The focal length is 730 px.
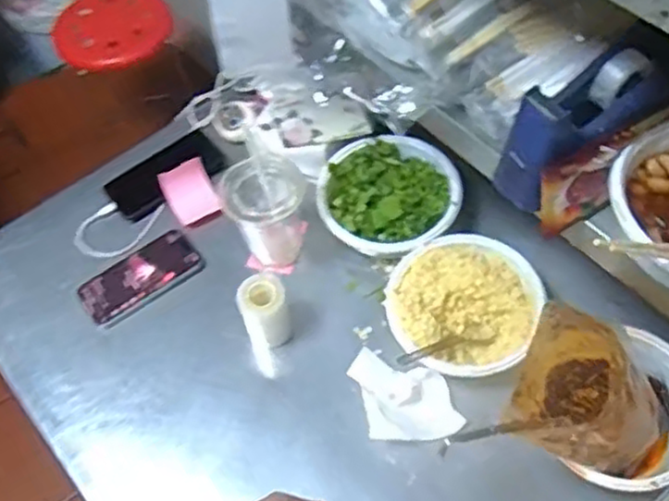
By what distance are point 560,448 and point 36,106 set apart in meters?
1.974

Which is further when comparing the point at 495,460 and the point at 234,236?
the point at 234,236

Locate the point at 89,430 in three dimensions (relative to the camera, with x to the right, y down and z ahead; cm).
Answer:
(-26.9, 19.8, 81.0)

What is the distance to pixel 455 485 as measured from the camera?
2.452 ft

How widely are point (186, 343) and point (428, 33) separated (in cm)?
43.7

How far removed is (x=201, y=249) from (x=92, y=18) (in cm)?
111.8

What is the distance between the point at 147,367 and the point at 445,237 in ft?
1.225

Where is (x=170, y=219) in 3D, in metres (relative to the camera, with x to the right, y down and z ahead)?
(-0.209, -0.040, 0.940)

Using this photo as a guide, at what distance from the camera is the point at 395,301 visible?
0.794m

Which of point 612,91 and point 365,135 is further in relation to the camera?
point 365,135

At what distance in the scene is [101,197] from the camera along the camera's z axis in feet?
3.221

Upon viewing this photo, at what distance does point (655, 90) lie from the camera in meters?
0.616

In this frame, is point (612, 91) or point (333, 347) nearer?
point (612, 91)

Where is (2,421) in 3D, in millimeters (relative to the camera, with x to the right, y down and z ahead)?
(-753, 390, 1683)

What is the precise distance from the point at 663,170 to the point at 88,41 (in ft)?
4.835

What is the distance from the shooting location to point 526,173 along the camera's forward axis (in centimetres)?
60.6

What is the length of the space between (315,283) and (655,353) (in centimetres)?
38.9

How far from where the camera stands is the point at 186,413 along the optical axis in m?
0.803

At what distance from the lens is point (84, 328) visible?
0.874 m

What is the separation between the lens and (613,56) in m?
0.596

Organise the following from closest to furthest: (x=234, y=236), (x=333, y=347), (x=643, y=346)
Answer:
(x=643, y=346) < (x=333, y=347) < (x=234, y=236)

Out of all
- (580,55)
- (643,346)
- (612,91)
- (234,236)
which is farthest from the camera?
(234,236)

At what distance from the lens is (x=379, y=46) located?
73.3 cm
